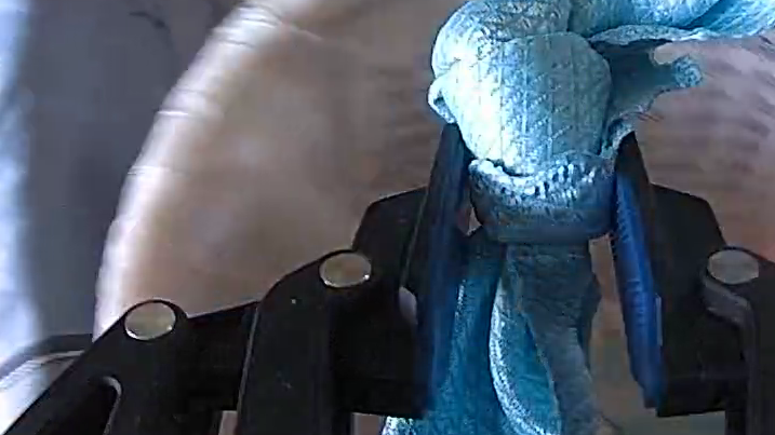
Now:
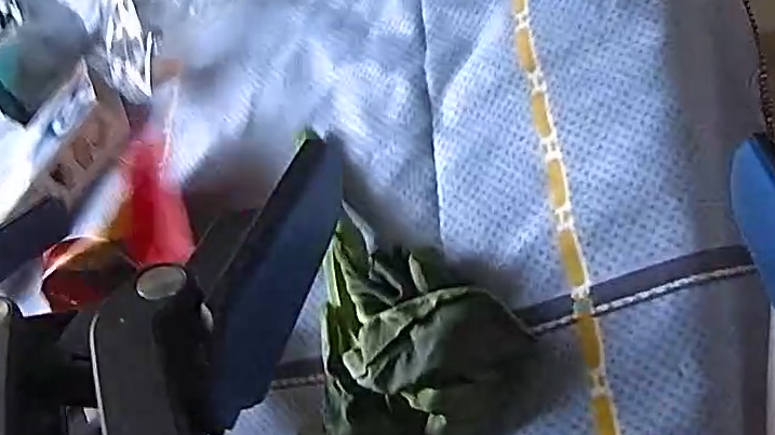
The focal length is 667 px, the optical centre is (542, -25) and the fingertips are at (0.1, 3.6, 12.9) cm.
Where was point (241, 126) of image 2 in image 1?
out of view
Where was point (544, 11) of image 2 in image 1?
out of view
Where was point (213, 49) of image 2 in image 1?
out of view
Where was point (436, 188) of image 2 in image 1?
out of view
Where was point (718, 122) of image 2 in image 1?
[60, 238]
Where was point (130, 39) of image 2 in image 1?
out of view
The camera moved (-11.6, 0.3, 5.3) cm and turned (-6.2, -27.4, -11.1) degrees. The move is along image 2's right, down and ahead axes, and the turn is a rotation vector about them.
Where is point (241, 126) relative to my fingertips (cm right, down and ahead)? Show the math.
Same point in image 1: out of view, so can't triangulate
Depth ≈ 21.7 cm
Right of the camera ≈ -10.8 cm
Down from the camera ≈ 5.4 cm
Offset = (right, down, depth) − fingertips = (-10.8, 5.4, 21.7) − (0.1, 3.6, 12.9) = (-10.9, 1.8, 8.8) cm
Is that point where the fingertips would close? no
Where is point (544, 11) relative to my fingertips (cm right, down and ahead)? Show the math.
Same point in image 1: out of view, so can't triangulate
Depth ≈ 19.4 cm
Right of the camera = (x − centre x) × depth / focal length = (544 − 542) × 19.4 / 667 = 0.1 cm
Down from the camera = (y − centre y) × depth / focal length = (11 − (-25)) × 19.4 / 667 = 1.0 cm
Offset = (right, down, depth) − fingertips = (0.1, 1.0, 19.4) − (0.1, 3.6, 12.9) = (0.0, -2.6, 6.5) cm
Is that point where the fingertips would close? no
